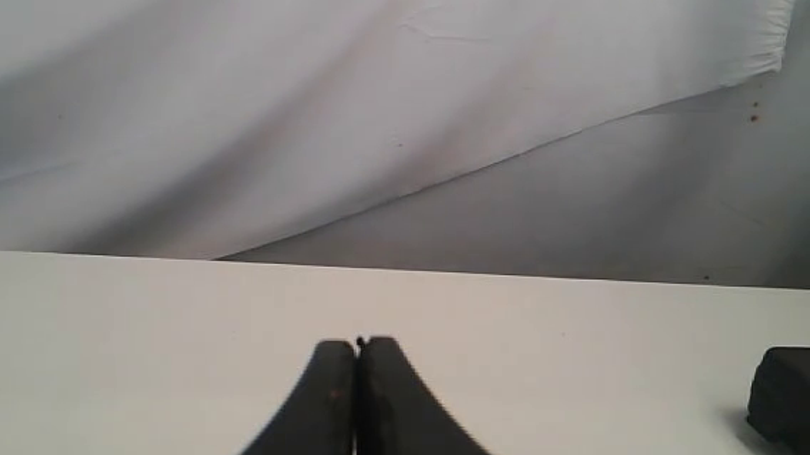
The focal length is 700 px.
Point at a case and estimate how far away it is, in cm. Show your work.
Position in the image: (782, 404)
Opposite edges: (777, 347), (777, 444)
Size in pixels = 444 − 347 = 97 px
Real size ≈ 6.7 cm
Depth = focal length × real size / size in pixels = 700 × 6.7 / 97 = 48.4 cm
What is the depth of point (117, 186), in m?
0.826
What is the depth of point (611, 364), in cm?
60.3
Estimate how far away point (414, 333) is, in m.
0.629
